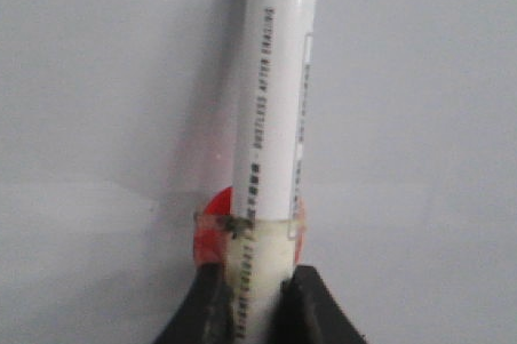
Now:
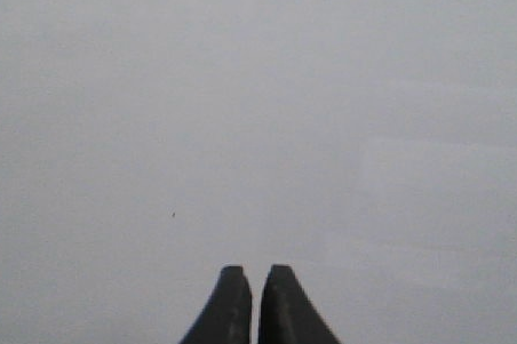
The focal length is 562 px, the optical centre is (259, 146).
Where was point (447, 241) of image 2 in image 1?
out of view
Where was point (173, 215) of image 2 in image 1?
out of view
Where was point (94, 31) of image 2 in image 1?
out of view
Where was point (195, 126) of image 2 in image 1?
out of view
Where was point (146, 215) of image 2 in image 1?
out of view
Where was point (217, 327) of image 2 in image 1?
on the gripper
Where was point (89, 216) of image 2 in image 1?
out of view
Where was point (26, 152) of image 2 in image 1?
out of view
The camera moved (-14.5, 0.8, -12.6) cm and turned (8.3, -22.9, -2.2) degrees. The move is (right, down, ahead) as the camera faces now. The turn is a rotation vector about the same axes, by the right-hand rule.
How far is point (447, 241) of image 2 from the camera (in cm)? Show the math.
Match in image 1: out of view, so can't triangulate
Estimated depth ≈ 28.2 cm
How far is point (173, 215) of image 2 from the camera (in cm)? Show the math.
Match in image 1: out of view, so can't triangulate
Estimated depth ≈ 29.0 cm
